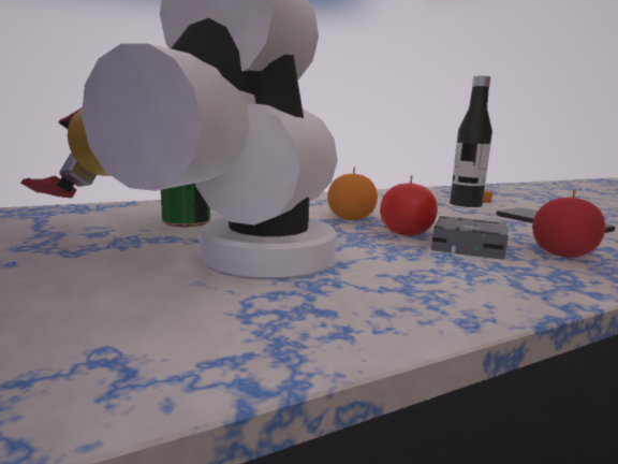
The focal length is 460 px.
Estimate the true distance between the bottle at pixel x=472, y=148 and the spot at x=518, y=240.
Answer: approx. 26.3cm
what is distance of the bottle at pixel x=472, y=148 to the camera
Answer: approx. 82.4cm
I'd like to know the distance between the box at pixel x=470, y=236 and the spot at x=89, y=162.
Answer: approx. 41.8cm
